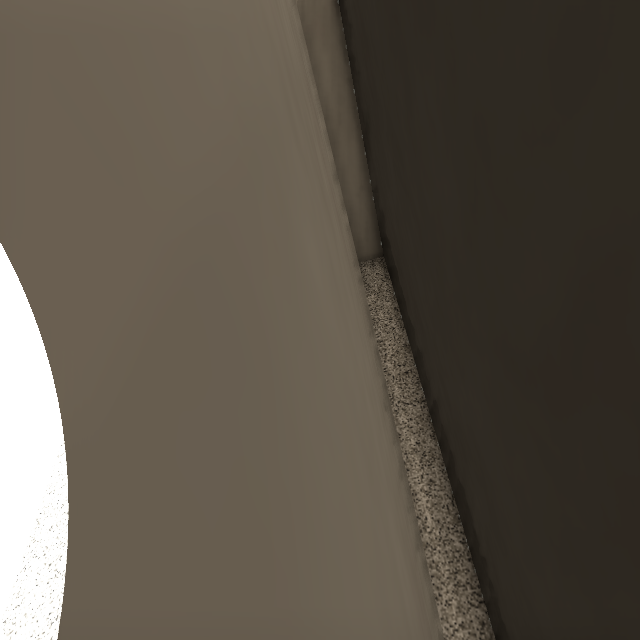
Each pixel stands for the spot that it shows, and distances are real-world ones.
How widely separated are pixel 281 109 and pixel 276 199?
6.3cm

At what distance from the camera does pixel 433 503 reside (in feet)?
4.523

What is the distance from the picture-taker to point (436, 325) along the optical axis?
0.866 metres

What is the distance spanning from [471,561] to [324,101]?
5.228 ft

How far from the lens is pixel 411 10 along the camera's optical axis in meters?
0.481

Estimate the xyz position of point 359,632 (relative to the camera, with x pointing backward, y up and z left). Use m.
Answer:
(-0.064, -0.046, -0.006)

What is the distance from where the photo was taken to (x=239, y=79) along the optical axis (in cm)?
7.2

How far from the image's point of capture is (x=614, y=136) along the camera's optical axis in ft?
0.609

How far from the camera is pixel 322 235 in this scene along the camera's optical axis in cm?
17.5

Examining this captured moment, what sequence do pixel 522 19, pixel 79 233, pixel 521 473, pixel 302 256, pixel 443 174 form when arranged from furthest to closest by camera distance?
1. pixel 443 174
2. pixel 521 473
3. pixel 522 19
4. pixel 302 256
5. pixel 79 233

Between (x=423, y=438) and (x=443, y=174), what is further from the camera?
(x=423, y=438)

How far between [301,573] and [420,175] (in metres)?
0.681

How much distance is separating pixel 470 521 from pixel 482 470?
445 millimetres

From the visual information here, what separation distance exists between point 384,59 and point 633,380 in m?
0.712

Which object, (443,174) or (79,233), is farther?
(443,174)

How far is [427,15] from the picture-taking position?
1.389ft

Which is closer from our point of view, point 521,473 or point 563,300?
point 563,300

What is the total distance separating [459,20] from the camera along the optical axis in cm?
33.9

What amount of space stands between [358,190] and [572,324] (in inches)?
67.01

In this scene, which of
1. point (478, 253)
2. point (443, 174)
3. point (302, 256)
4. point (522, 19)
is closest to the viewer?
point (302, 256)

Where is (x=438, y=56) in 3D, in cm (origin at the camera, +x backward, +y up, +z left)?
(-41.9, 25.5, -11.5)

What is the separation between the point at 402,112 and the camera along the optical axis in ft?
2.255

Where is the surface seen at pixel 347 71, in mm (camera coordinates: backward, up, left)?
(-1516, 871, -96)
